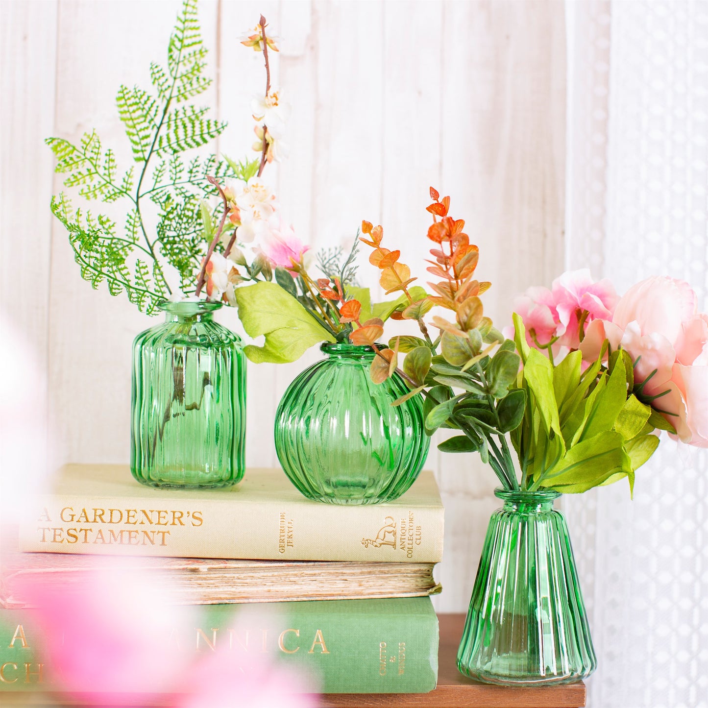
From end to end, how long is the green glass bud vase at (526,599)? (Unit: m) 0.100 m.
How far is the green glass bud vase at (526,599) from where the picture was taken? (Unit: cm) 57.2 cm.
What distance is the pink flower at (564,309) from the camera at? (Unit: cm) 59.3 cm.
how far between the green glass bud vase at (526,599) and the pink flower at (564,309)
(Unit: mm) 155 mm.
